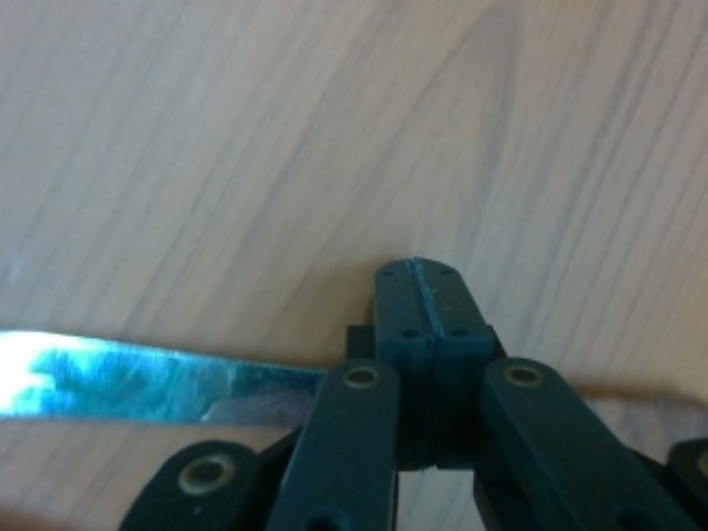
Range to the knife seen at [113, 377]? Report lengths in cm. approx. 11.7cm
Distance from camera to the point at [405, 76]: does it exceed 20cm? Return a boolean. false
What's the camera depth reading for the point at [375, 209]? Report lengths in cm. approx. 12.1cm
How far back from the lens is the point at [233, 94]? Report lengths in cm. approx. 11.4cm
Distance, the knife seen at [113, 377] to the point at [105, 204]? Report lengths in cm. approx. 4.1cm
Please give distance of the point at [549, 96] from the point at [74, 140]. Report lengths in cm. approx. 11.7cm
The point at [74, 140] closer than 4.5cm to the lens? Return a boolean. false
